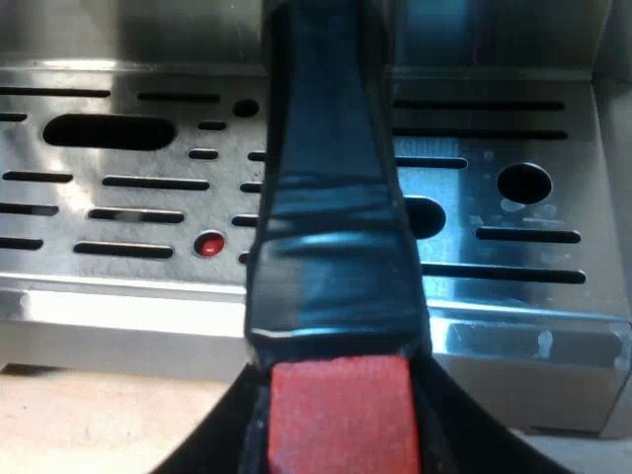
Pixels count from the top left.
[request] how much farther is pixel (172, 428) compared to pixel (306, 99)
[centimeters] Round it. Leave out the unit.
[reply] 14
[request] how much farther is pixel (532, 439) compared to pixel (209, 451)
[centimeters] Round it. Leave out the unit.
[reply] 15
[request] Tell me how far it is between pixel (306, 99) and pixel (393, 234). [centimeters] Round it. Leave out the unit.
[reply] 3
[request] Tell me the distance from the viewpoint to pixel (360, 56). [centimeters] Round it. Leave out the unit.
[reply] 11
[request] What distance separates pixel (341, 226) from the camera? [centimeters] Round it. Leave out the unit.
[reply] 9
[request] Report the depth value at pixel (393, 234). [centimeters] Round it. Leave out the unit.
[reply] 9
